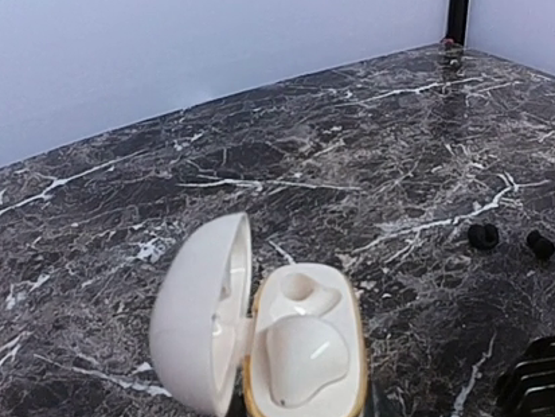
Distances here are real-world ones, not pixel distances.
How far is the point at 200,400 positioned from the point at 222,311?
17 millimetres

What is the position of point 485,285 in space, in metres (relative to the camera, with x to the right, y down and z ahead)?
(0.146, 0.057, 0.302)

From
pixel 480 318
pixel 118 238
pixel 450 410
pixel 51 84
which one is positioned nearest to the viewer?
pixel 450 410

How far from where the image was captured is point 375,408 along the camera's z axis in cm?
8.3

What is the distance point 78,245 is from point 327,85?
415 millimetres

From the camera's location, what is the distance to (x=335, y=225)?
1.214 ft

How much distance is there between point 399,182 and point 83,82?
38.8 centimetres

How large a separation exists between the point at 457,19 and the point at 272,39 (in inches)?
17.85

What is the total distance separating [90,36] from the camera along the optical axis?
0.497 metres

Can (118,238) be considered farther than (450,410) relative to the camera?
Yes

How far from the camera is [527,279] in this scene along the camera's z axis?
30.2 centimetres

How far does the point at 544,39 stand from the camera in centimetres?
72.1

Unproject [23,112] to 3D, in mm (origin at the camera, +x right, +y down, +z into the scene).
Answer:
(-306, -109, 488)

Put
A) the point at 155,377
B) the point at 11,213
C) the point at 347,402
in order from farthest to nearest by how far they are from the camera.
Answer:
1. the point at 11,213
2. the point at 155,377
3. the point at 347,402

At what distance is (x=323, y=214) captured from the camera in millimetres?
384

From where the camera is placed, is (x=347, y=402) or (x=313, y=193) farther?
(x=313, y=193)

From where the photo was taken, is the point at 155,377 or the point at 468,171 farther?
the point at 468,171

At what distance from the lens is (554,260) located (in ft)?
1.033

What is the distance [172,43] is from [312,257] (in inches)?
14.62

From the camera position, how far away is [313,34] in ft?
2.245

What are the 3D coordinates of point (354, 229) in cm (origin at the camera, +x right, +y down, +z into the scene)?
(6.1, 1.7, 36.5)

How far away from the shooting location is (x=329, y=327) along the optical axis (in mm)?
82

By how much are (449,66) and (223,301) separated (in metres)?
0.724
